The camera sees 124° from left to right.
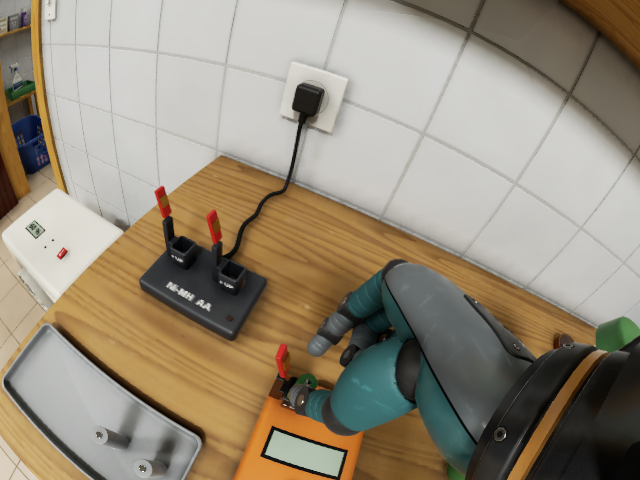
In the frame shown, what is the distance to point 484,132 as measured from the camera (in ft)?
1.086

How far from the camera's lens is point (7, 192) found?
1041 millimetres

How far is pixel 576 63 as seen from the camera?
8.71 inches

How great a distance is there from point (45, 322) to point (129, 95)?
0.471 meters

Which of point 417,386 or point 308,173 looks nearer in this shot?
point 417,386

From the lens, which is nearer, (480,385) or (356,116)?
(480,385)

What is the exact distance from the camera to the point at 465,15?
0.248 m

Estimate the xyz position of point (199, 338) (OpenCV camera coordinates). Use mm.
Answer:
(-117, 95, 259)

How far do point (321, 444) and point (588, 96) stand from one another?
0.498 metres

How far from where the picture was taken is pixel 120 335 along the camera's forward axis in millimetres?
231

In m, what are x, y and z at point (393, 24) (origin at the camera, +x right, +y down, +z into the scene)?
(0.090, -0.263, 0.285)

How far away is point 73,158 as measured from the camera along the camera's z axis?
25.76 inches

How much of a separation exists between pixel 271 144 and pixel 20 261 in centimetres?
63.0

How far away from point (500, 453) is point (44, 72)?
107.6 centimetres

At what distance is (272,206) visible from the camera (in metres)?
0.423

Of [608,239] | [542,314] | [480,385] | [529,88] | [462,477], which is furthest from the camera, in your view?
[542,314]

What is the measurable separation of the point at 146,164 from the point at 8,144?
1544 millimetres

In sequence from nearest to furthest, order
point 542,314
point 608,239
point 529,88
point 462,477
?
1. point 462,477
2. point 529,88
3. point 608,239
4. point 542,314

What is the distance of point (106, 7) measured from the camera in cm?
34.0

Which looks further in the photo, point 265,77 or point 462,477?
point 265,77

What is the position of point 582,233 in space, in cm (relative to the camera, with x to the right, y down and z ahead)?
(43.2, -1.1, 34.9)

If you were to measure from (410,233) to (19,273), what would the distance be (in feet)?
2.762

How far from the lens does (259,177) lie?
0.466 meters
